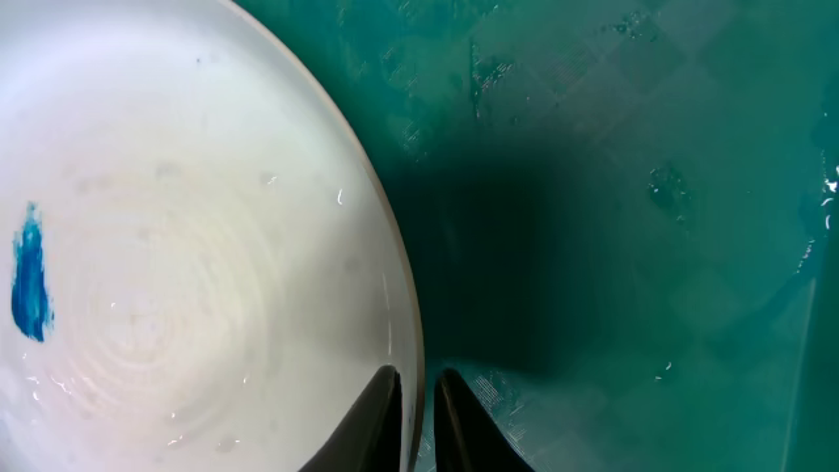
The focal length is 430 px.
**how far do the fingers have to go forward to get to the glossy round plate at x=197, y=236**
3.4 cm.

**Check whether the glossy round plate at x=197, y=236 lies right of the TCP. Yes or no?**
No.

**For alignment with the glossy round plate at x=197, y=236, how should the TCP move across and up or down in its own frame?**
Left by 6.1 cm, up by 2.2 cm.

